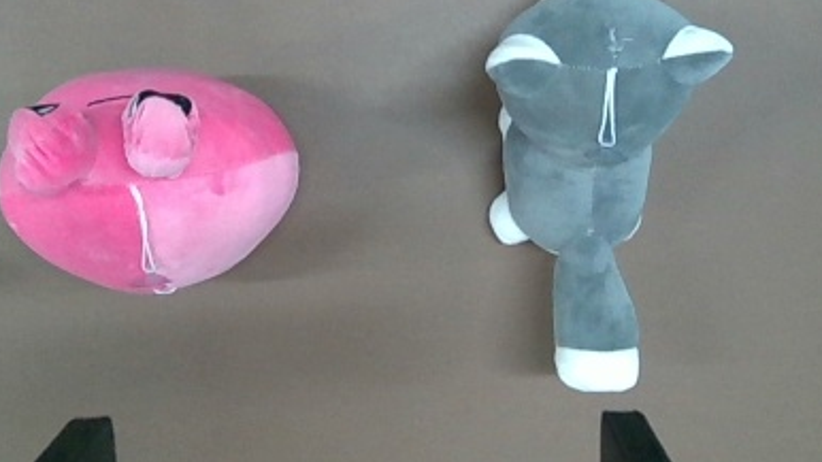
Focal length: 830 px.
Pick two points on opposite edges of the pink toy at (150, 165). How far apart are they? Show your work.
True span ≈ 14.3 cm
Opposite edges: (119, 290), (174, 71)
Apparent span = √((174 - 119)² + (290 - 71)²) = 226 px
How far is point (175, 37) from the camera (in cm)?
62.1
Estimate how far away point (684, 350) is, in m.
0.629
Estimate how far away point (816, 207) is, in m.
0.627
